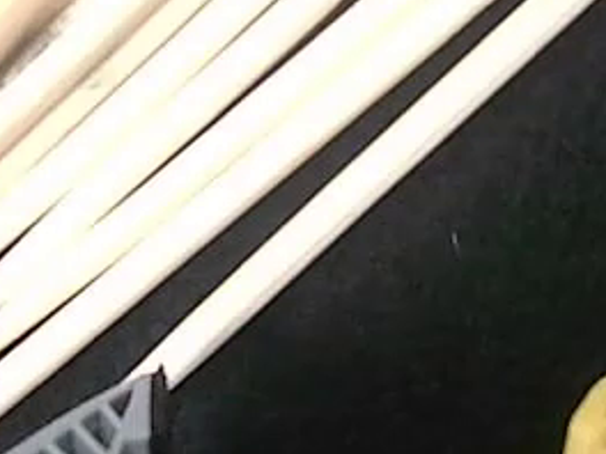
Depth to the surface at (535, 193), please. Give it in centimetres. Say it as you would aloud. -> Fourteen centimetres.
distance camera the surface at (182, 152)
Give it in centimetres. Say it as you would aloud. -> Fourteen centimetres.
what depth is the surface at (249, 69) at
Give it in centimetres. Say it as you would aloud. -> Thirteen centimetres.
